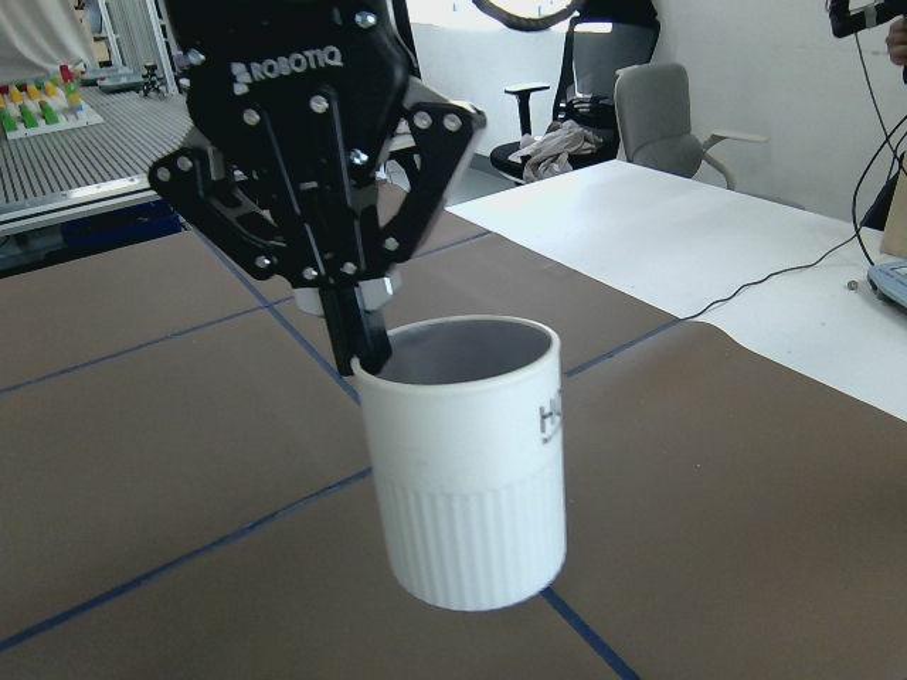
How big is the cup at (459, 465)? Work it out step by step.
Physical span: about 12.0 cm
Endpoints: (454, 318), (465, 609)
Span in the image = sqrt((465 - 454)^2 + (609 - 318)^2) = 291 px
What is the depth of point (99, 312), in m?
0.961
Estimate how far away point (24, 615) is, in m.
0.511
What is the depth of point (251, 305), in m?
0.948
